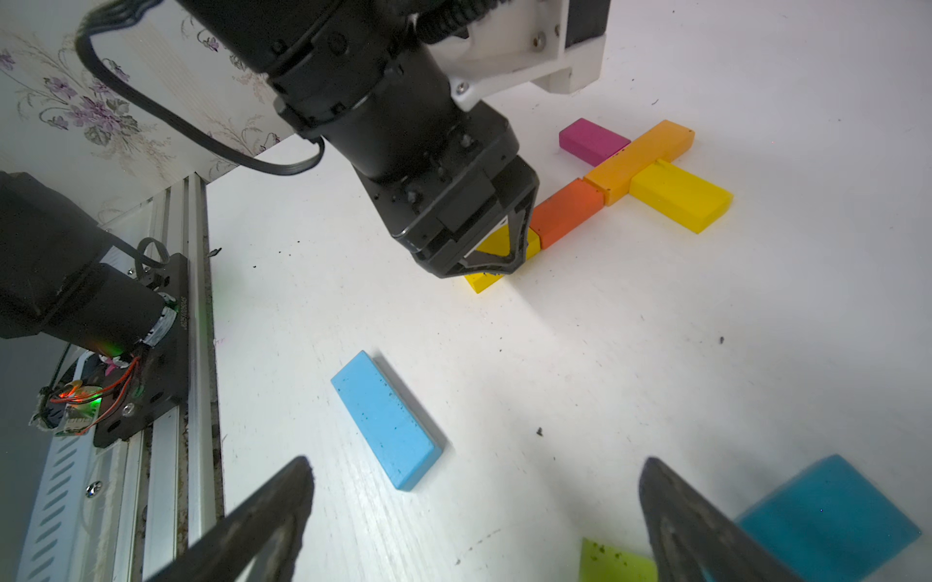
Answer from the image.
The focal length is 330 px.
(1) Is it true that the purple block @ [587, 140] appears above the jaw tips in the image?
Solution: Yes.
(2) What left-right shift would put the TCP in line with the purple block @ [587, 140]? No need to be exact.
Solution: 105 mm to the right, approximately.
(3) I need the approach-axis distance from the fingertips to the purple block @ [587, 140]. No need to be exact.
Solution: Approximately 258 mm.
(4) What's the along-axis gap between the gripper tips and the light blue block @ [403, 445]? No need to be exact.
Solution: 66 mm along the approach axis.
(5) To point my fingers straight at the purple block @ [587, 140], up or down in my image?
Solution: Shift up, then it points at the purple block @ [587, 140].
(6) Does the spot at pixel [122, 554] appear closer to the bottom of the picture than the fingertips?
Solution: Yes.
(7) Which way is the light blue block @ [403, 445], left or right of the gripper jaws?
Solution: left
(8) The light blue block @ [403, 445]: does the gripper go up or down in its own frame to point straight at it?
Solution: In the gripper's frame, pointing straight at the light blue block @ [403, 445] requires the gripper to move down.
